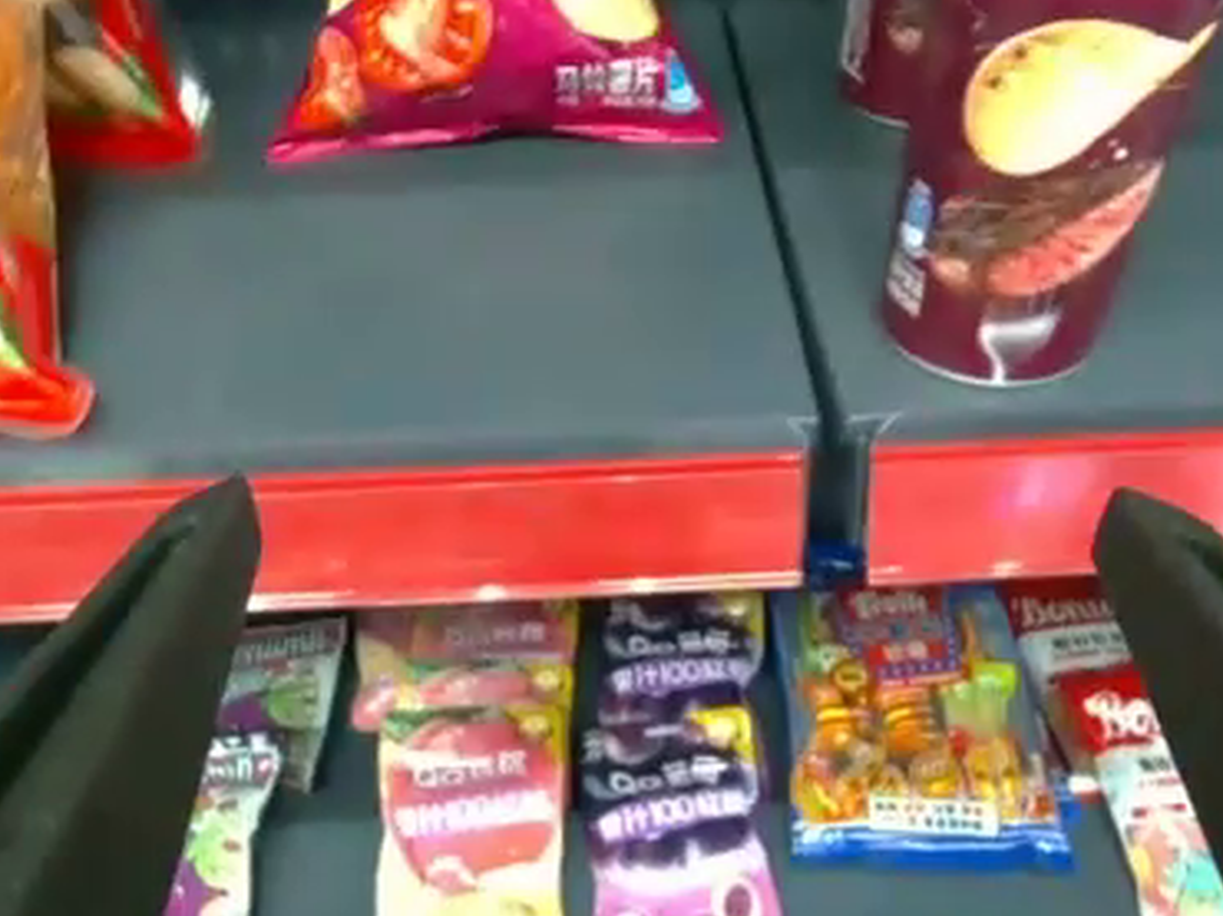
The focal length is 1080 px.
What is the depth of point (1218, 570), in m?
0.107
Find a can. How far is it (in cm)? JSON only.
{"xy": [1072, 38], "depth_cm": 24.0}
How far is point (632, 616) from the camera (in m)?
0.749
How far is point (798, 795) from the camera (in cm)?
64.4
